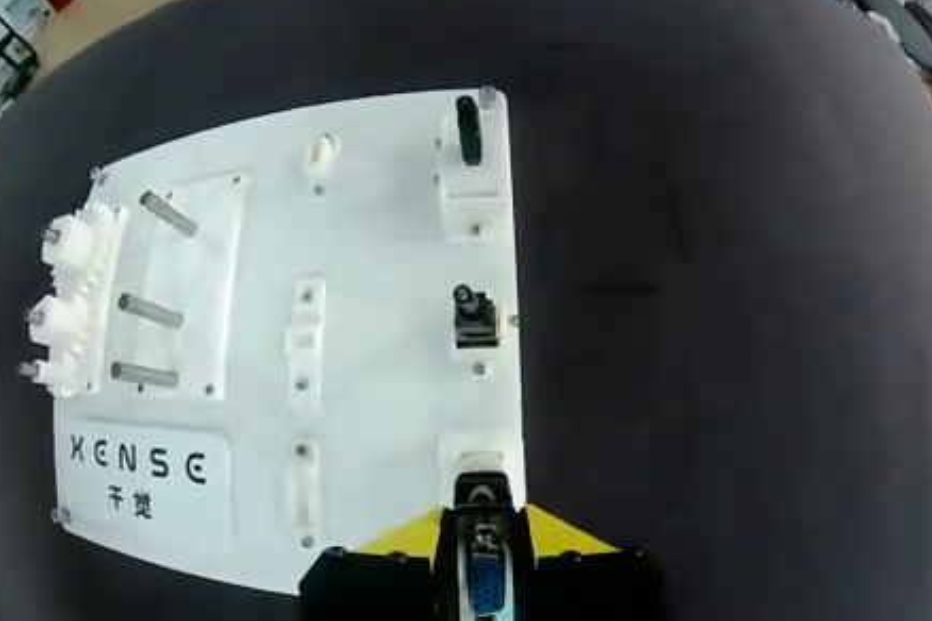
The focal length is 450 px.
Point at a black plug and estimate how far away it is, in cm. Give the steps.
Pixel: (475, 313)
Edges: (476, 292), (476, 347)
Size in the image = 347 - 292 = 55 px
Actual size ≈ 2.1 cm
Distance = focal length · actual size / size in the image = 450 · 2.1 / 55 = 17.2 cm
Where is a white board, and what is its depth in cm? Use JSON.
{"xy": [384, 241], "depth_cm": 19.8}
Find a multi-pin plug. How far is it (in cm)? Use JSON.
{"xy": [484, 577], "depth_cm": 11.3}
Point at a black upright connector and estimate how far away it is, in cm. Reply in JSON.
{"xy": [471, 126], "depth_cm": 16.0}
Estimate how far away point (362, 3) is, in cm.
23.7
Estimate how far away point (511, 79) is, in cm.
22.4
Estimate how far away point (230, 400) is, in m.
0.18
